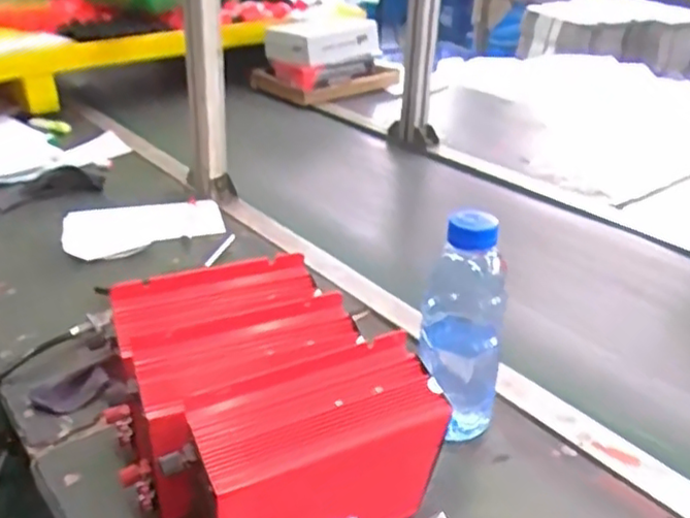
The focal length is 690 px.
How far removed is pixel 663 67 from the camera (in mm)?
2373

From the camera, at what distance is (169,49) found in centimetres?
130.2

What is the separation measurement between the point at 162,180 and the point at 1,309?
38.5cm

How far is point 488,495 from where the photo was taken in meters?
0.58

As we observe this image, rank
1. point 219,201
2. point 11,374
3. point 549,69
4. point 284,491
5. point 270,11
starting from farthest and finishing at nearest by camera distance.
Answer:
point 549,69
point 270,11
point 219,201
point 11,374
point 284,491

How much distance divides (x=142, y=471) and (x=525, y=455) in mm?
329

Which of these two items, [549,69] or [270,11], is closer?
[270,11]

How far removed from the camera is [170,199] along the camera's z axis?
103.0 centimetres

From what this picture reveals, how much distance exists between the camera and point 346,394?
47.5 centimetres

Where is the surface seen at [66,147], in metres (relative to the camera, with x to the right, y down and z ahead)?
(-0.462, -0.186, 1.138)

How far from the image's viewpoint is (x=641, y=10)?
2.38 m

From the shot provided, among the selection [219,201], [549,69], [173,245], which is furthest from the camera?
[549,69]

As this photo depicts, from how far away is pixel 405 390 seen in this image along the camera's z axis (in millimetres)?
481

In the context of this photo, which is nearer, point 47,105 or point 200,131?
point 200,131

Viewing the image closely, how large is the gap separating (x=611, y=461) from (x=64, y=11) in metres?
1.30

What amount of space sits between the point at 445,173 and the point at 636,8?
1.60m

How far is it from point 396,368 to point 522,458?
19.7 cm

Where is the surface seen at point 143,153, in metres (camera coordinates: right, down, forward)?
(-0.347, -0.182, 1.186)

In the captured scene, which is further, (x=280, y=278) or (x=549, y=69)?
(x=549, y=69)

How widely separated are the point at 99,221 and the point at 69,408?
363mm

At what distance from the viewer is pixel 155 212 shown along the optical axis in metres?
0.98

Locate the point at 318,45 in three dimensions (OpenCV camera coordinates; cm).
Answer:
(-5.5, -43.0, 140.3)

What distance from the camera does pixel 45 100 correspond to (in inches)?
48.84
